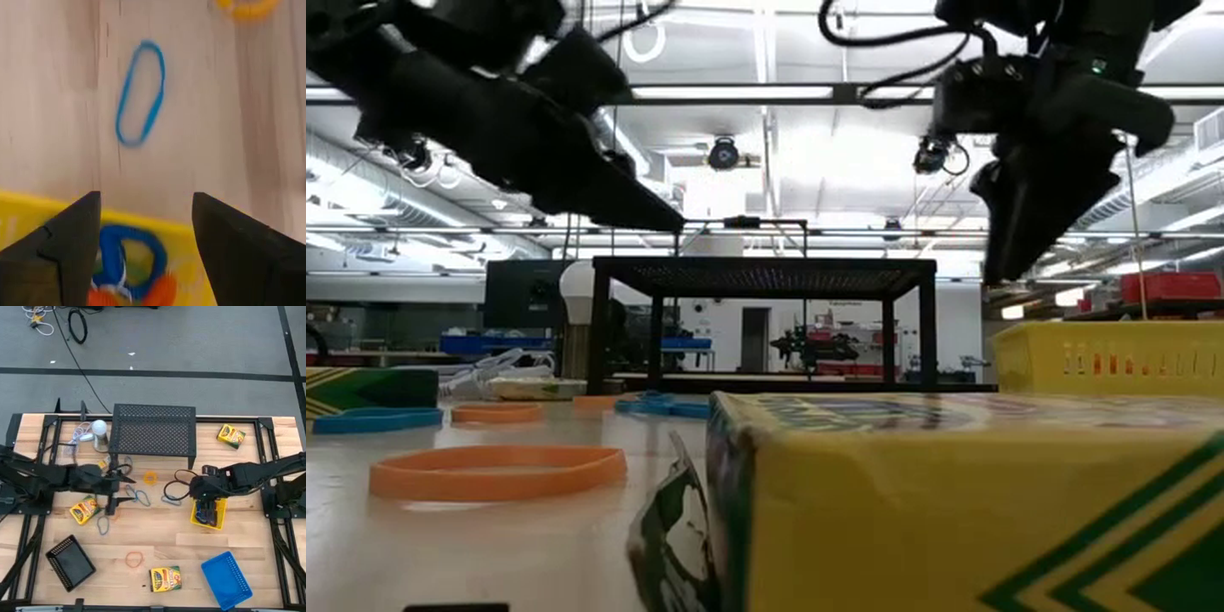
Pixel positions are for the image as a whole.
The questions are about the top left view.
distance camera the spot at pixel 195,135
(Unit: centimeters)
The estimated depth of the spot at pixel 195,135 from the camera is 21.8 cm.
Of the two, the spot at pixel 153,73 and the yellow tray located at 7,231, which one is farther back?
Depth comparison of the spot at pixel 153,73 and the yellow tray located at 7,231: the farther is the spot at pixel 153,73.
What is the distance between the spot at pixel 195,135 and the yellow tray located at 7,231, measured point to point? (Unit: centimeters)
The spot at pixel 195,135 and the yellow tray located at 7,231 are 14.7 cm apart.
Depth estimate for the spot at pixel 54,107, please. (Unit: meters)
The depth of the spot at pixel 54,107 is 0.199 m.
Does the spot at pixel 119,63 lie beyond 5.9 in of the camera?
Yes.
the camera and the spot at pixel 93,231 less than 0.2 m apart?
Yes.
